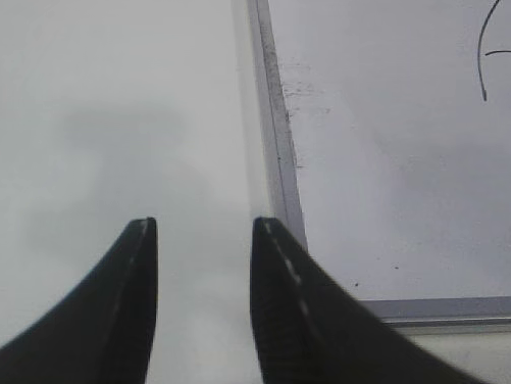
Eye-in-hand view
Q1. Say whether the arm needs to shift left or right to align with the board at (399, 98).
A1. I'm going with right.

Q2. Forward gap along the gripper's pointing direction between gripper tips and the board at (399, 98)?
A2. About 27.8 centimeters along the axis.

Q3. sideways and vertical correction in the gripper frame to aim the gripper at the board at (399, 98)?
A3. It's 15.6 centimeters to the right and 4.9 centimeters down in the gripper's frame.

